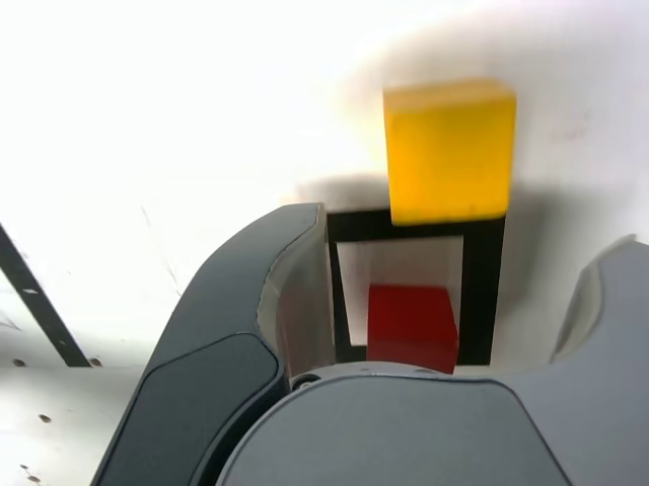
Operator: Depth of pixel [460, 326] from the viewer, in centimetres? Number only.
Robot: 21.7
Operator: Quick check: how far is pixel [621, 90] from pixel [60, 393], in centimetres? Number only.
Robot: 39.0
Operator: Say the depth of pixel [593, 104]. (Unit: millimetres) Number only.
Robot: 151
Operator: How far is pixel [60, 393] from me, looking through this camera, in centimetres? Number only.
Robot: 30.2
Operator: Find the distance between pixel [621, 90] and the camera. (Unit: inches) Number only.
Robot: 5.8
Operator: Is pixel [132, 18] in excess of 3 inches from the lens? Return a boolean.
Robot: true
